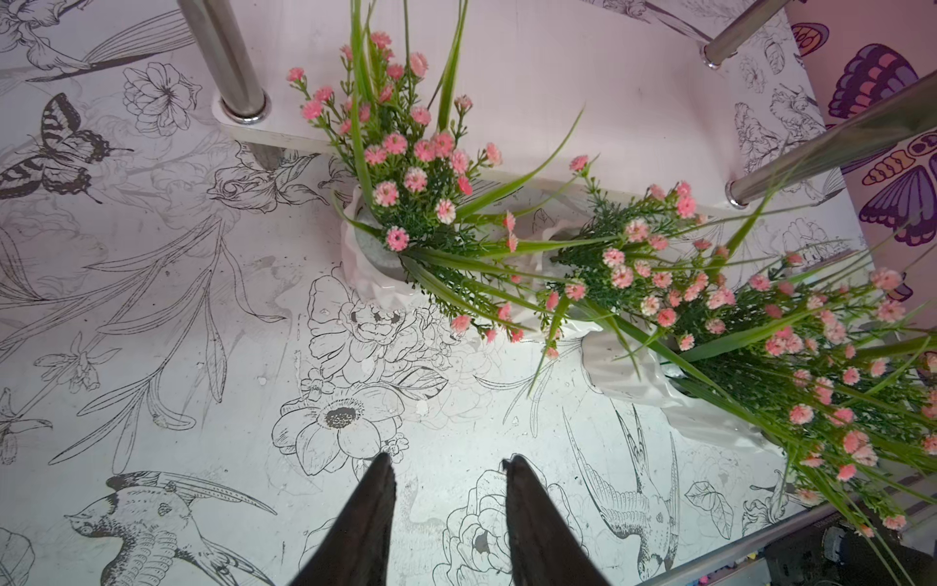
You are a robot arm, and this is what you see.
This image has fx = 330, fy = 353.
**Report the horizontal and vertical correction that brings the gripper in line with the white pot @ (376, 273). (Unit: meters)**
Left: 0.049 meters, up: 0.001 meters.

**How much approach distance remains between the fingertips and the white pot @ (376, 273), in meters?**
0.127 meters.

